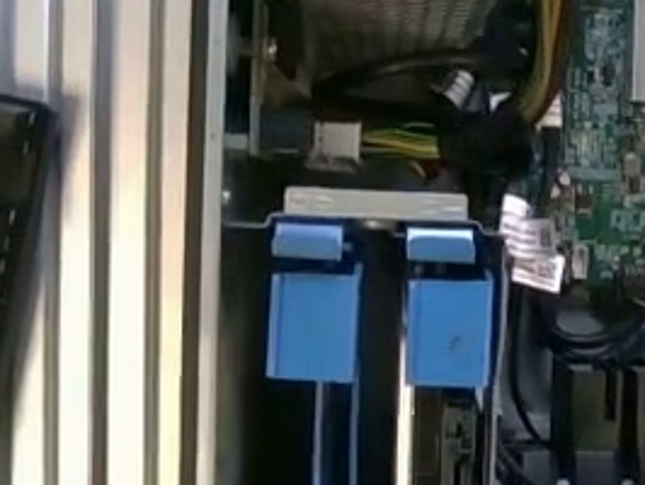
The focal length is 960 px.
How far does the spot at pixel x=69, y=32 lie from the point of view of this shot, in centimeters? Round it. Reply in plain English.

Relative to the camera, the spot at pixel x=69, y=32 sits at a depth of 40 cm.

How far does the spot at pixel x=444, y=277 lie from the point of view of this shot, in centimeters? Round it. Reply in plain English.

Relative to the camera, the spot at pixel x=444, y=277 sits at a depth of 24 cm.

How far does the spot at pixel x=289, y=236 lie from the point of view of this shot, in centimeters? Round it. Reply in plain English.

Relative to the camera, the spot at pixel x=289, y=236 sits at a depth of 23 cm.

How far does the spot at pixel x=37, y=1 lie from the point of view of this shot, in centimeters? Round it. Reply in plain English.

Relative to the camera, the spot at pixel x=37, y=1 sits at a depth of 40 cm.

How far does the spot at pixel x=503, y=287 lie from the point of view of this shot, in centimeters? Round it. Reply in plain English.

Relative to the camera, the spot at pixel x=503, y=287 sits at a depth of 23 cm.

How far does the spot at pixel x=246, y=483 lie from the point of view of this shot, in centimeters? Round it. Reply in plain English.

Relative to the camera, the spot at pixel x=246, y=483 sits at a depth of 29 cm.

